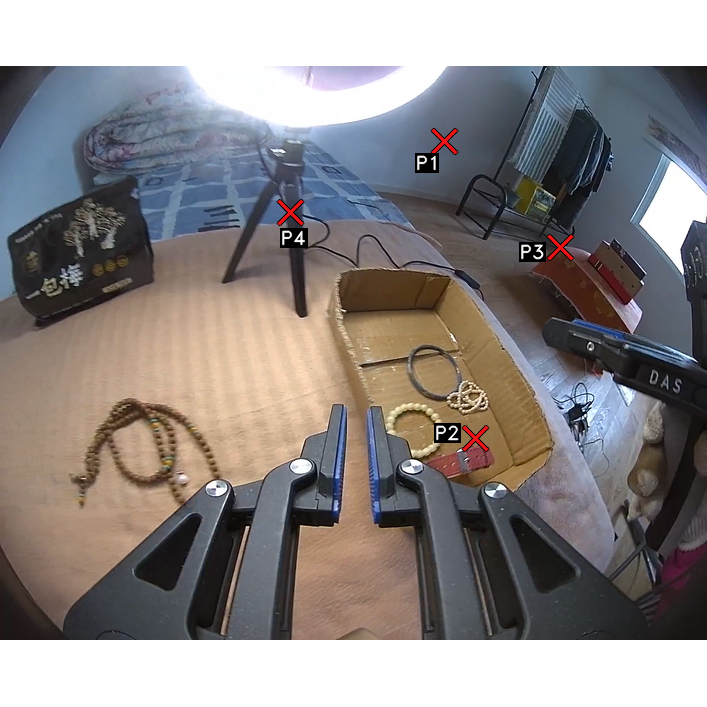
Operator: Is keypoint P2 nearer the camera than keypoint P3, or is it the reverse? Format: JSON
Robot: {"result": "keypoint P2"}
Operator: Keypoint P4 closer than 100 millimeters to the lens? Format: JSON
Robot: {"result": false}
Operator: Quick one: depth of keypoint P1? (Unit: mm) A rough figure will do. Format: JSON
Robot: {"result_mm": 1402}
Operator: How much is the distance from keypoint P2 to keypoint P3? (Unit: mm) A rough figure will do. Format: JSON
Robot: {"result_mm": 1521}
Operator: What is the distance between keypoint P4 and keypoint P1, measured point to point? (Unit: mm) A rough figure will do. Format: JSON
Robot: {"result_mm": 1819}
